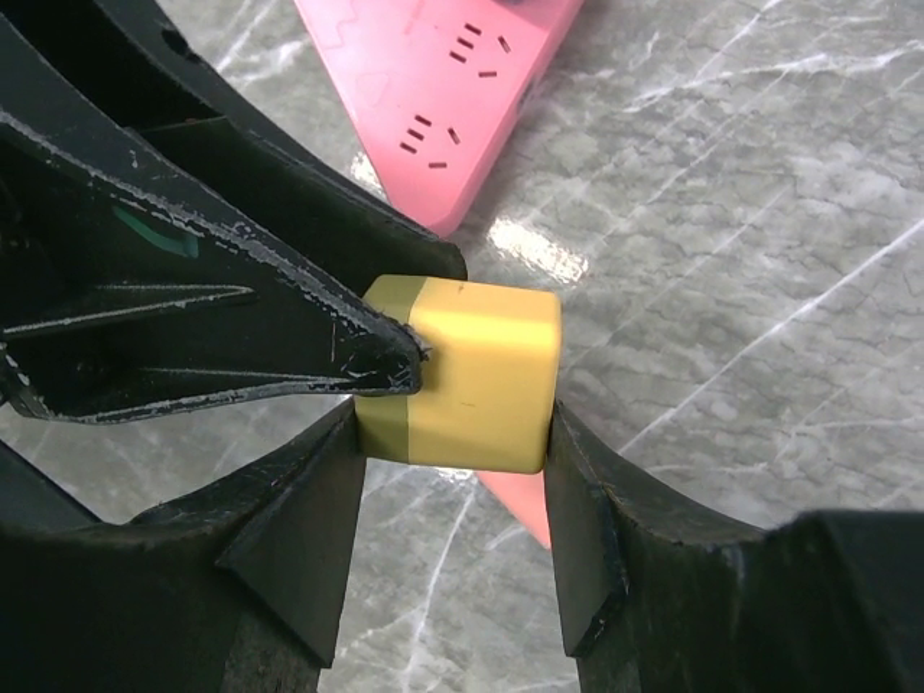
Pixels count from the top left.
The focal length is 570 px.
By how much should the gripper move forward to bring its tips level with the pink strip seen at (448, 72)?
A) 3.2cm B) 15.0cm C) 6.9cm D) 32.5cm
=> B
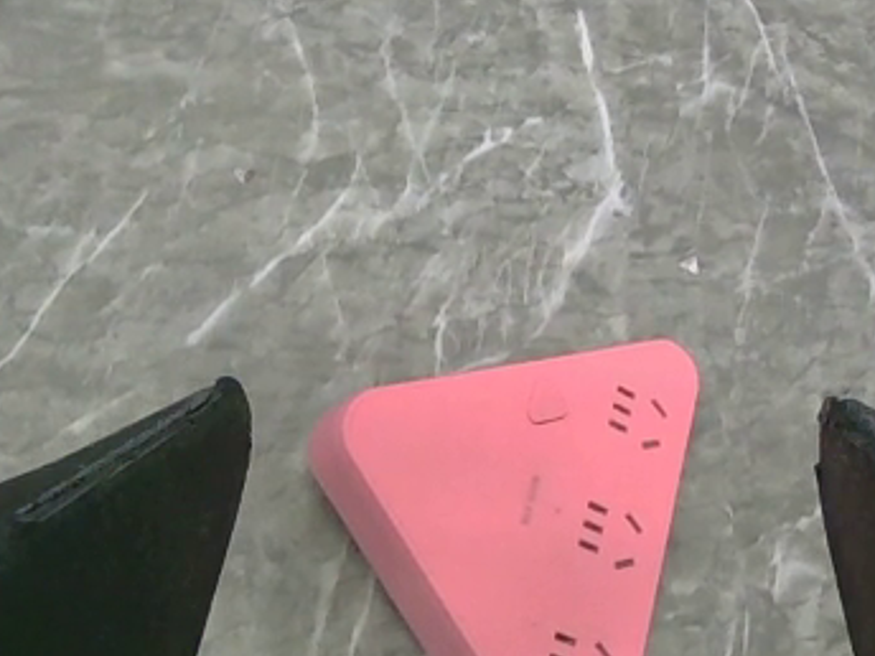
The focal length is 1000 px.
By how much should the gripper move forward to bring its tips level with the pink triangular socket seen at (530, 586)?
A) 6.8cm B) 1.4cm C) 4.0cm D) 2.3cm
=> C
